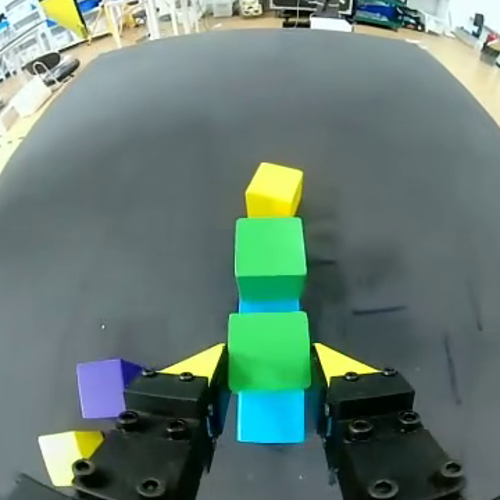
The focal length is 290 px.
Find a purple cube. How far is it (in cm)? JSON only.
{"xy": [102, 379], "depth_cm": 11.6}
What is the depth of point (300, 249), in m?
0.126
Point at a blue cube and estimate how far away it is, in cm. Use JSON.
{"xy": [268, 414], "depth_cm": 11.4}
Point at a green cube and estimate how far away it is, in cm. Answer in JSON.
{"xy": [268, 345], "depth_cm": 9.6}
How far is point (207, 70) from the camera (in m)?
0.339
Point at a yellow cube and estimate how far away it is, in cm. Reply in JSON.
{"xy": [275, 188], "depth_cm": 18.4}
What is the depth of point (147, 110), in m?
0.287
